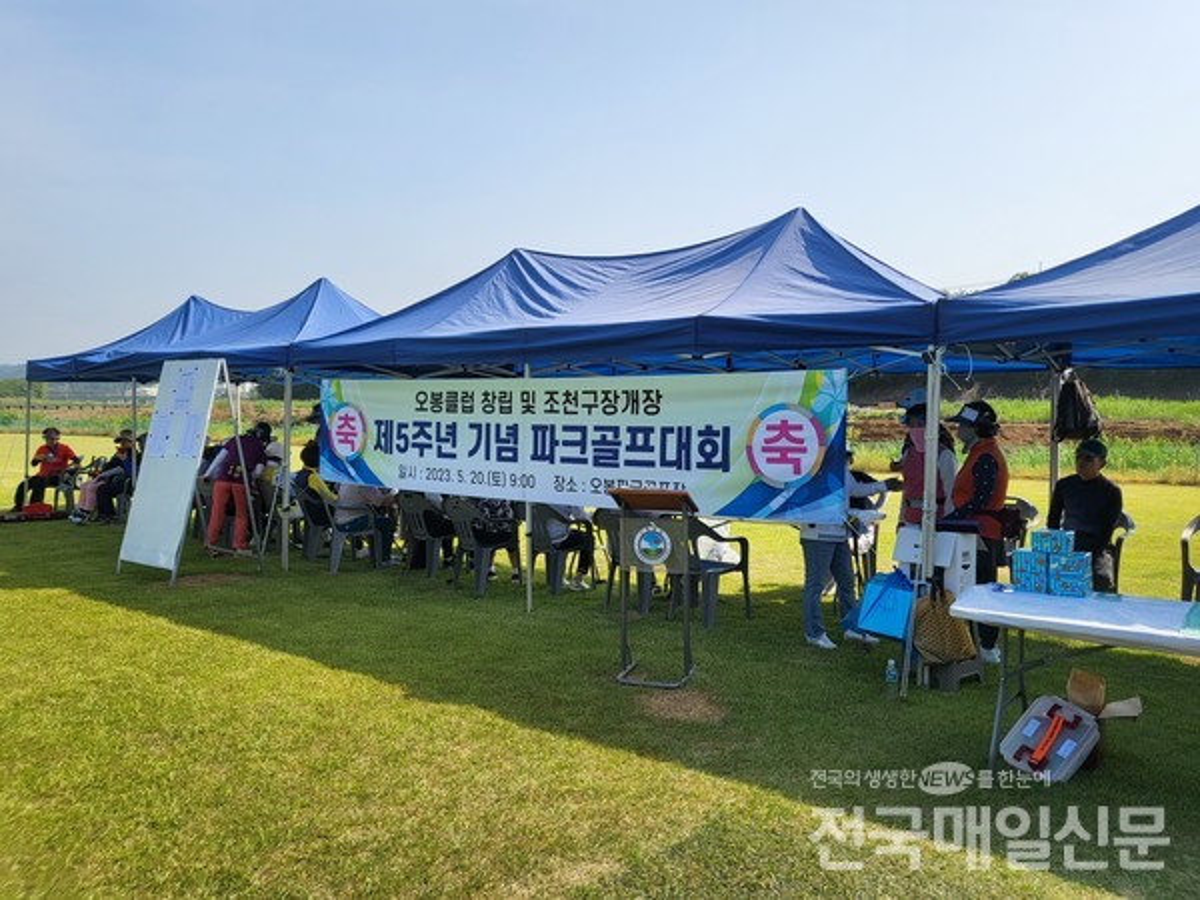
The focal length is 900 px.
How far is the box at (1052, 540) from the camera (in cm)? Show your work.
Endpoints: (1030, 540), (1074, 542)
True size ~ 21.3 cm
Size in the image = sqrt((1074 - 1030)**2 + (542 - 540)**2) = 44 px
Distance from the camera = focal length * true size / size in the image = 900 * 21.3 / 44 = 435.7 cm
